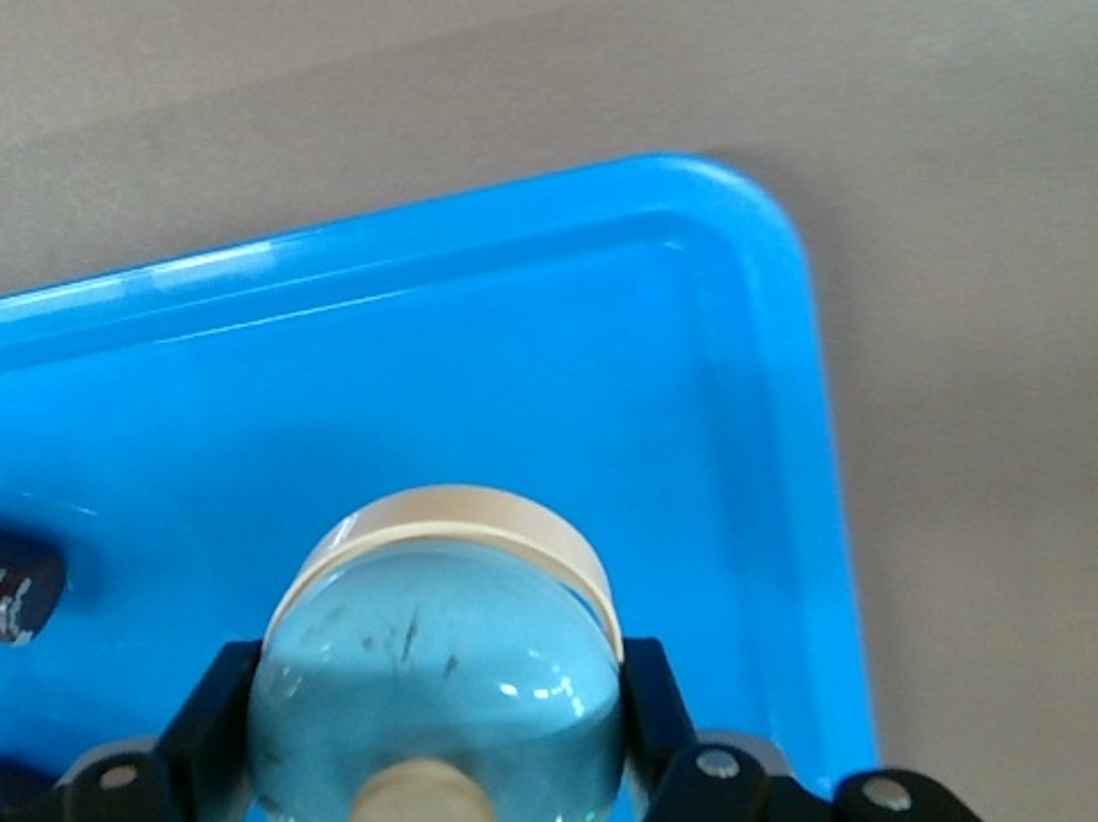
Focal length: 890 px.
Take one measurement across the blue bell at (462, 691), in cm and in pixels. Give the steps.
True size ≈ 5.4 cm
Opposite edges: (252, 691), (619, 691)
Size in pixels = 619 - 252 = 367 px
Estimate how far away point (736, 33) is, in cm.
23.2
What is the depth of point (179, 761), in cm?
11.8
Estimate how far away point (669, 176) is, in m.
0.213
